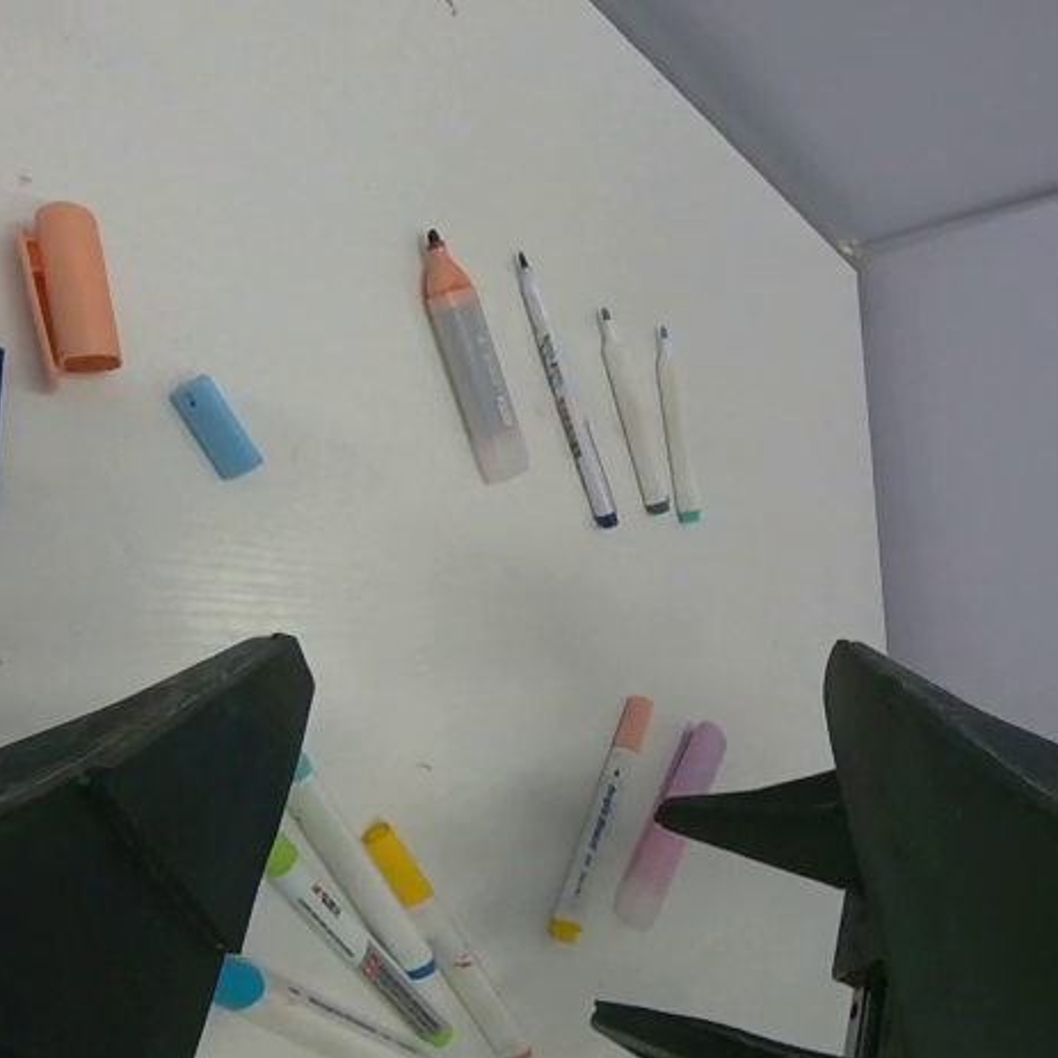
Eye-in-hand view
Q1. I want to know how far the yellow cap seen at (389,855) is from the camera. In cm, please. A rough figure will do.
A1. 30 centimetres.

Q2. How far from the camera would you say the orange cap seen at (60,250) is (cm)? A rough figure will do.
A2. 22 centimetres.

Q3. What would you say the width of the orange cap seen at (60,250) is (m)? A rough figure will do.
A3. 0.02 metres.

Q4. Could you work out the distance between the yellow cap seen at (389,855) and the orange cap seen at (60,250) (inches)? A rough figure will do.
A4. 8 inches.

